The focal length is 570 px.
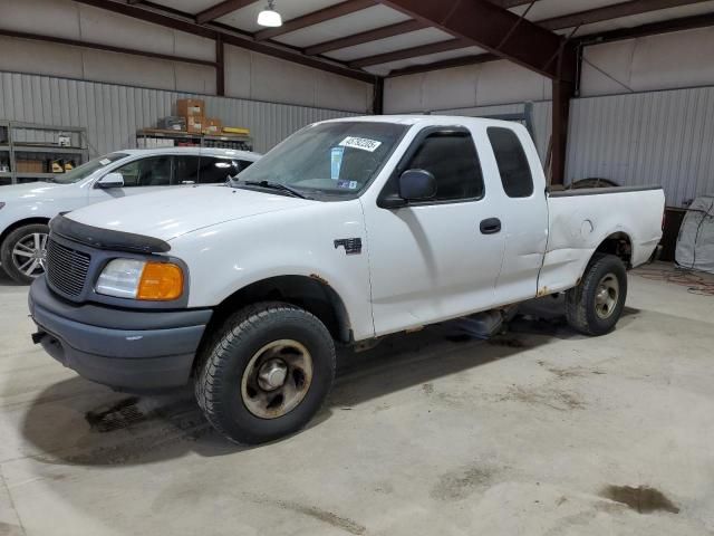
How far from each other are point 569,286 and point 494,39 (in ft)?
21.5

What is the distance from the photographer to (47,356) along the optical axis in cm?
441

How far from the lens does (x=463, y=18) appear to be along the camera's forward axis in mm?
9328

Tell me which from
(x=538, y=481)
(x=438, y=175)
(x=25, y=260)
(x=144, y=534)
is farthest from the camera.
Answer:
(x=25, y=260)

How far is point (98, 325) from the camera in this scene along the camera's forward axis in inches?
105

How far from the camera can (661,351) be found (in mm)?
4941

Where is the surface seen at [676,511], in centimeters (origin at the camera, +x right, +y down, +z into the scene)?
(146, 111, 262)

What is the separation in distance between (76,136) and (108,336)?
33.6ft

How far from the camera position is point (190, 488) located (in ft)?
8.89

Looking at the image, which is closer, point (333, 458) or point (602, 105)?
point (333, 458)

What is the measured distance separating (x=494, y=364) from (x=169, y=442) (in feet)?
8.17

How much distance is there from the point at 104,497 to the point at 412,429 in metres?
1.65

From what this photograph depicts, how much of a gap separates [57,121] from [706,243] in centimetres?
1192

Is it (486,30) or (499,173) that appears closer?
(499,173)

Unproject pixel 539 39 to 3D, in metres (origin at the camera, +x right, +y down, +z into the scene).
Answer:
(3.41, -4.27, 10.73)

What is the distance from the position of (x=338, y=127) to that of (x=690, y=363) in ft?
11.1

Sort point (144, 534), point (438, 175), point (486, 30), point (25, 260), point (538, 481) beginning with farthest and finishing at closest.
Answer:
point (486, 30), point (25, 260), point (438, 175), point (538, 481), point (144, 534)

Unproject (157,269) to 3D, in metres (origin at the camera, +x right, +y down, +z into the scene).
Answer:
(-0.93, 0.01, 2.68)

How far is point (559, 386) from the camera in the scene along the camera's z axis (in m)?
4.04

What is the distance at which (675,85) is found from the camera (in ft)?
34.0

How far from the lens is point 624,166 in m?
11.1

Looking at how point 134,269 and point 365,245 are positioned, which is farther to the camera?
point 365,245

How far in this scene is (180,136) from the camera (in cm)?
1207
